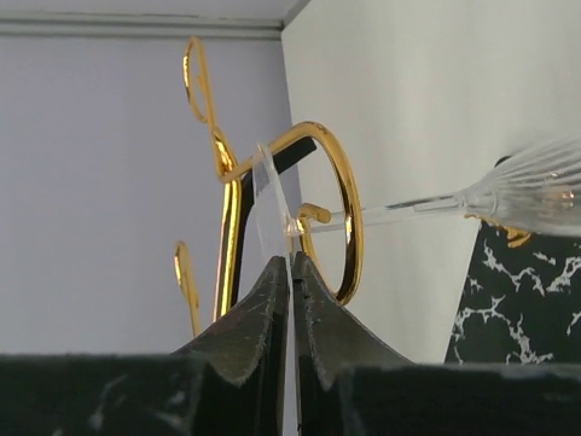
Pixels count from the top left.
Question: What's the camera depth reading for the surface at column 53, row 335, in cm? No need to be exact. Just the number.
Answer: 75

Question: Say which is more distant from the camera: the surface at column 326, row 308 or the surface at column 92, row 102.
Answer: surface at column 92, row 102

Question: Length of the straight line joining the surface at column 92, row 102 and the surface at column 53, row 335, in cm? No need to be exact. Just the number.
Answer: 37

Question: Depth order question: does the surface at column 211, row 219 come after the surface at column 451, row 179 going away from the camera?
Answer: yes

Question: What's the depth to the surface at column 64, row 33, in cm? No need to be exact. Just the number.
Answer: 75

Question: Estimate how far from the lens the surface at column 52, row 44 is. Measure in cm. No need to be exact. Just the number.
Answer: 75

